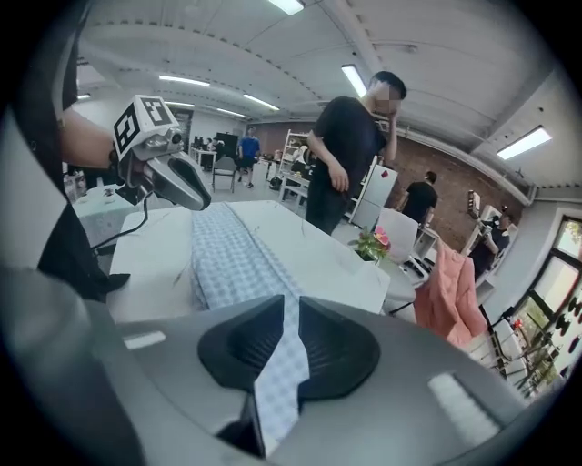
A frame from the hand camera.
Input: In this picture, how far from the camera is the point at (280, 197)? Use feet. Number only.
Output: 7.7
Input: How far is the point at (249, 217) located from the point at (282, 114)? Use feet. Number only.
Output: 19.6
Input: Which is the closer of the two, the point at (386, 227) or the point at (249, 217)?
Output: point at (249, 217)
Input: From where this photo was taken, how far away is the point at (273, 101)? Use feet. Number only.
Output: 11.7
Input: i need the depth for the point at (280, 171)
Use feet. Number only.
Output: 15.3
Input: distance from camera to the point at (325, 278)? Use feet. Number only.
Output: 1.2
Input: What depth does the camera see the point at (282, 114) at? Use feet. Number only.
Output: 14.7
